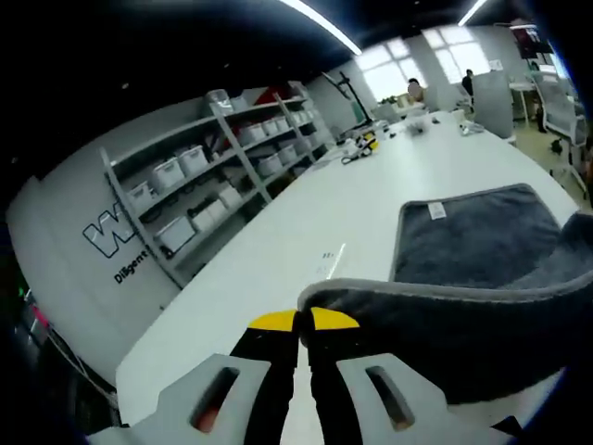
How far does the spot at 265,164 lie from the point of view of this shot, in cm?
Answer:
288.0 cm
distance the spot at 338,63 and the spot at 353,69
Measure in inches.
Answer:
18.1 in
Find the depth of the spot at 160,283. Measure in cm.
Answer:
178.8 cm
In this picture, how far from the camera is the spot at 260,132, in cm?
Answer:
269.8 cm
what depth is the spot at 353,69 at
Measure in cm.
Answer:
421.6 cm
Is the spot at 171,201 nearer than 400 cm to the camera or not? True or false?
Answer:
True
